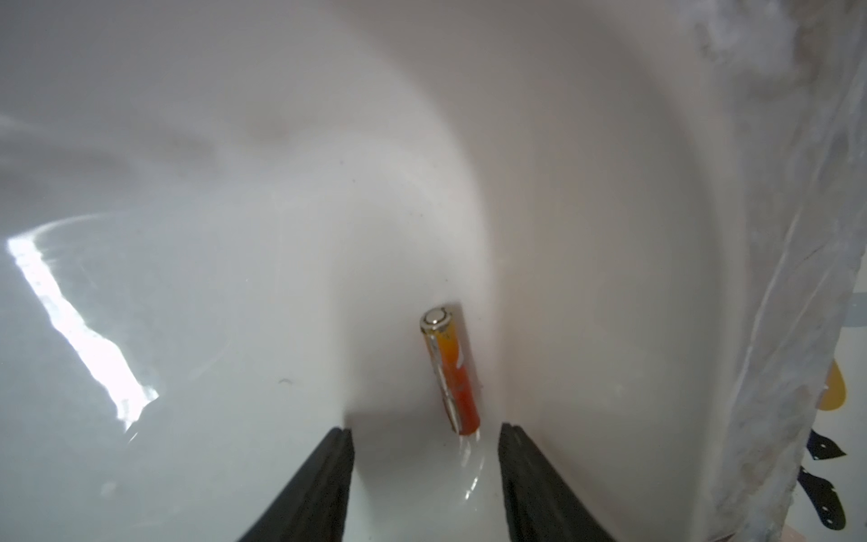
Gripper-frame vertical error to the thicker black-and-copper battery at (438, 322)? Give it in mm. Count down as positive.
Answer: -31
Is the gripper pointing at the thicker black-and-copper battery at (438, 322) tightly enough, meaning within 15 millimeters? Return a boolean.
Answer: False
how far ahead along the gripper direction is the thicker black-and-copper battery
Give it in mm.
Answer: 16
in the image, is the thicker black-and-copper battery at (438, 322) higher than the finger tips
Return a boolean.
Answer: True
